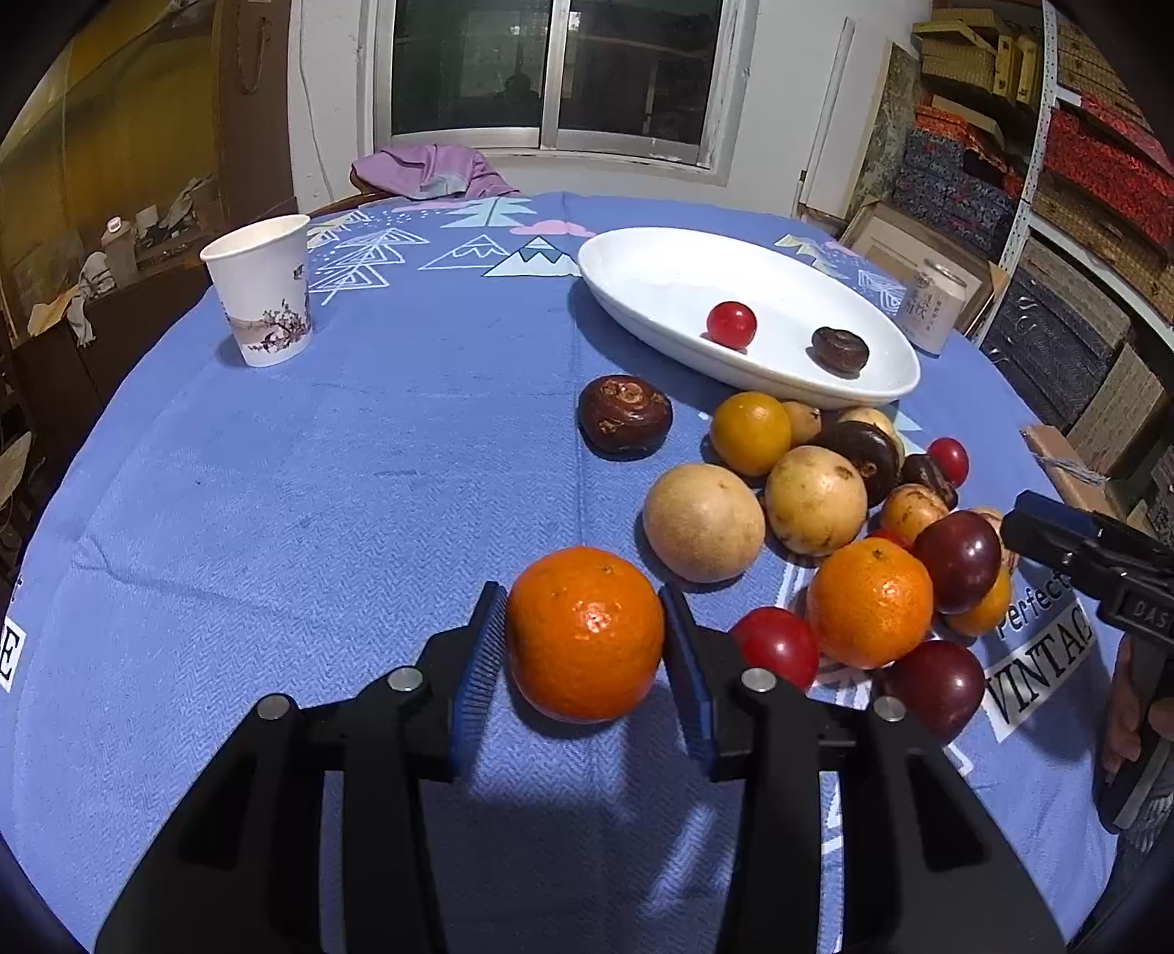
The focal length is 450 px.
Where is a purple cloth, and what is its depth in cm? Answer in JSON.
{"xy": [401, 170], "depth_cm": 84.5}
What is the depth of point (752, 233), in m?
0.52
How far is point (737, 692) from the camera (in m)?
0.07
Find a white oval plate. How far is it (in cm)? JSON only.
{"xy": [658, 279], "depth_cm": 32.9}
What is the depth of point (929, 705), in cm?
9.9
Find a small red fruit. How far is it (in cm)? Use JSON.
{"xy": [731, 326], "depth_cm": 24.2}
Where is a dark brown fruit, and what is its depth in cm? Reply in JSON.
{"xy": [625, 415], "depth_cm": 19.1}
